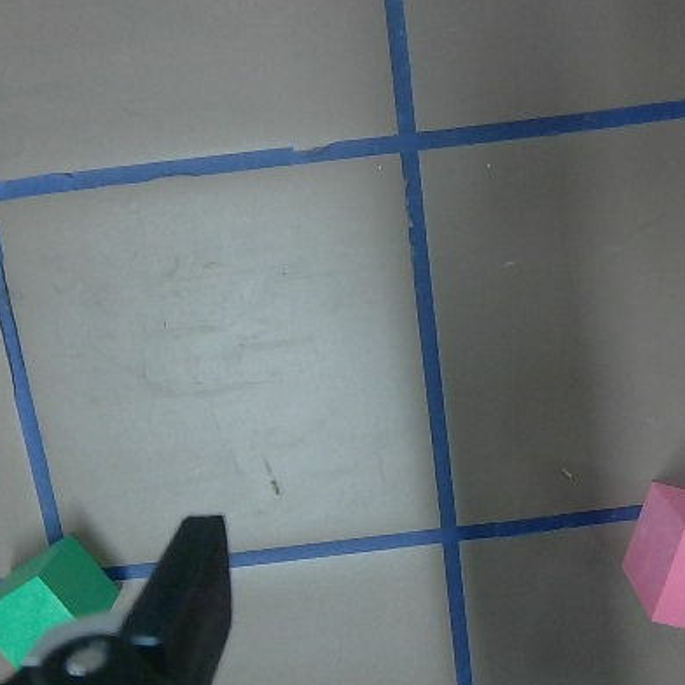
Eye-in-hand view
**Question:** Along the hand's own axes, what displacement gets it to the pink cube @ [670, 563]?
[1] right 4.8 inches / down 5.8 inches / forward 10.5 inches
[2] left 4.8 inches / down 5.8 inches / forward 10.5 inches
[3] right 4.8 inches / up 5.8 inches / forward 10.5 inches
[4] left 4.8 inches / up 5.8 inches / forward 10.5 inches
**Answer:** [1]

**Question:** What left-right and up-down translation of the end effector aligns it with the green cube @ [60, 586], leaving depth alone?
[1] right 8.6 inches / down 6.5 inches
[2] left 8.6 inches / down 6.5 inches
[3] right 8.6 inches / up 6.5 inches
[4] left 8.6 inches / up 6.5 inches
**Answer:** [2]

**Question:** remaining fingertip advance to the green cube @ [60, 586]?
[1] 10.6 inches
[2] 32.5 inches
[3] 22.3 inches
[4] 15.4 inches
**Answer:** [1]

